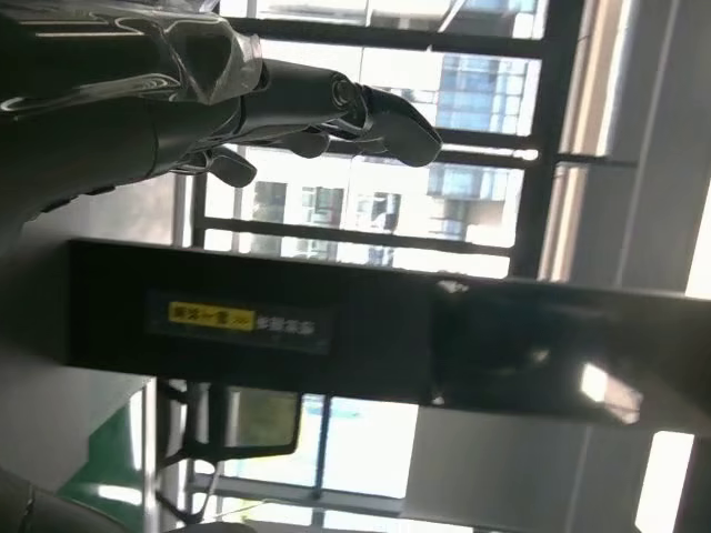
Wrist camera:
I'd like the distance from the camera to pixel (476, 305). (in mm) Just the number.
490
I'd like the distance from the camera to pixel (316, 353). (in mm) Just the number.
474
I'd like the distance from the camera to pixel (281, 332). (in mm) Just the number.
469
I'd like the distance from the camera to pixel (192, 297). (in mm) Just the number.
461
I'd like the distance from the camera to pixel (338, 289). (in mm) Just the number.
472
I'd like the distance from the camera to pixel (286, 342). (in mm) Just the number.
470
